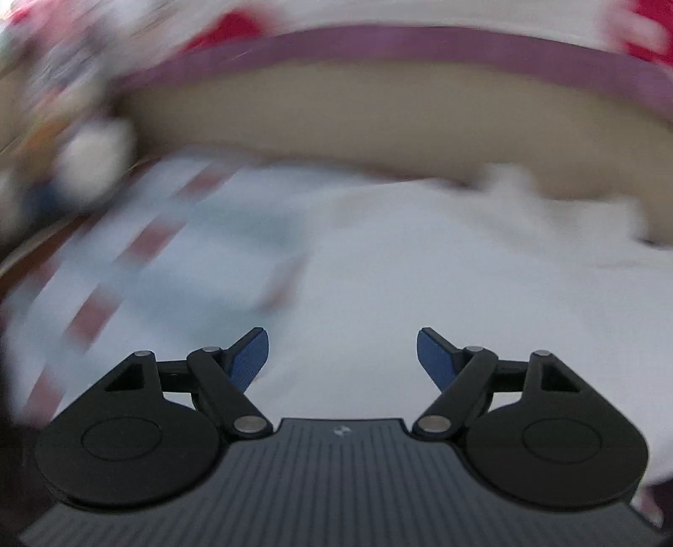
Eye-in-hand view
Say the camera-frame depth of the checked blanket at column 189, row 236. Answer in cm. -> 38.1 cm.
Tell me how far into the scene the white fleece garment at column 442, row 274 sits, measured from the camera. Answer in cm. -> 30.5 cm.
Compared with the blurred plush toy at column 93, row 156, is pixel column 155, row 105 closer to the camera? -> No.
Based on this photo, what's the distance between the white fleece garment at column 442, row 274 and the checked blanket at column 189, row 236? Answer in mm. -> 317 mm.
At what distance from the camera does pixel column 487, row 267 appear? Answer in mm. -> 304 mm.
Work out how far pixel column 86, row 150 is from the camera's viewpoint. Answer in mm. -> 329 mm.
